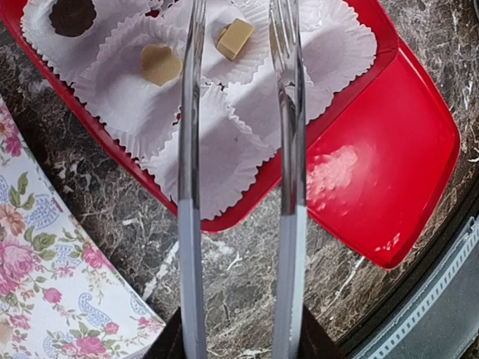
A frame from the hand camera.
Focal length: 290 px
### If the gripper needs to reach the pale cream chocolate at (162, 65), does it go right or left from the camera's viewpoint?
left

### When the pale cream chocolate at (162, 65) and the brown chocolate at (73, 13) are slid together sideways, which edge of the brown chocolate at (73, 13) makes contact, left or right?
right

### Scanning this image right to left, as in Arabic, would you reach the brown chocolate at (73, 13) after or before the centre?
after

